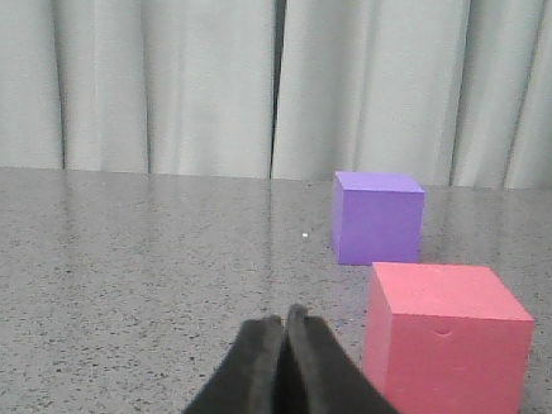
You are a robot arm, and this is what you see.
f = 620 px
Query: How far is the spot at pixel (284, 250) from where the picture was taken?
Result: The spot at pixel (284, 250) sits about 501 millimeters away.
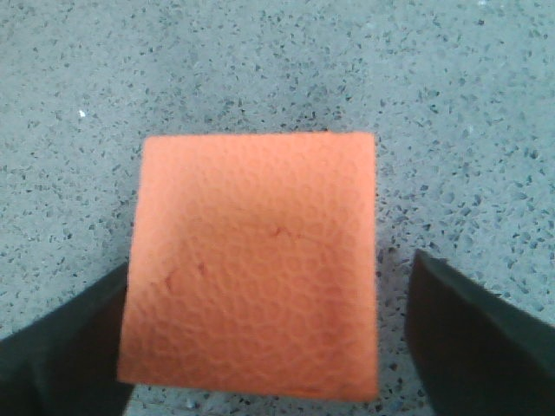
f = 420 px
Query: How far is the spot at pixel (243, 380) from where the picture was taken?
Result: The spot at pixel (243, 380) sits about 92 millimeters away.
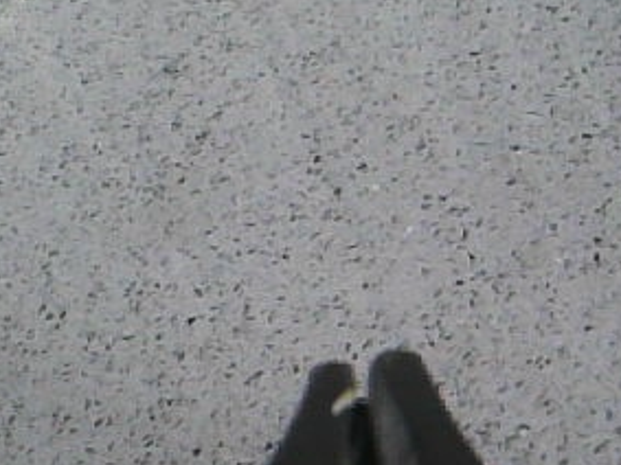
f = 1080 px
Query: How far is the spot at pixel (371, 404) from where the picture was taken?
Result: The spot at pixel (371, 404) sits about 103 millimeters away.
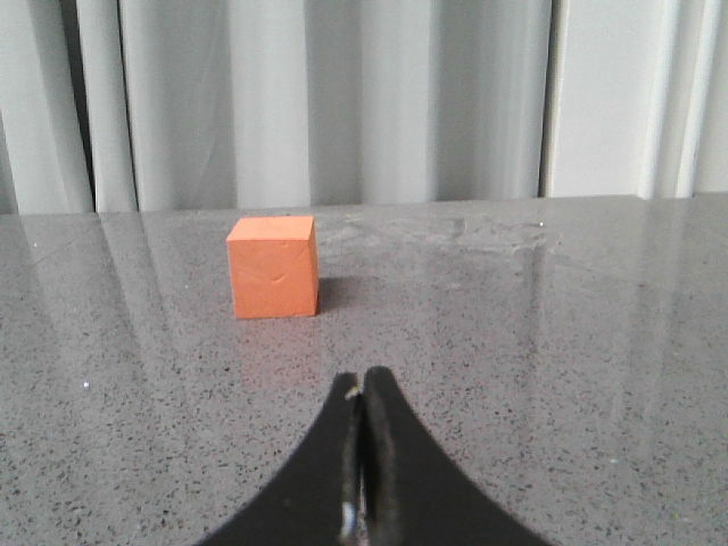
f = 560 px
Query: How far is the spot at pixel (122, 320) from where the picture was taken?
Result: The spot at pixel (122, 320) sits about 425 millimeters away.
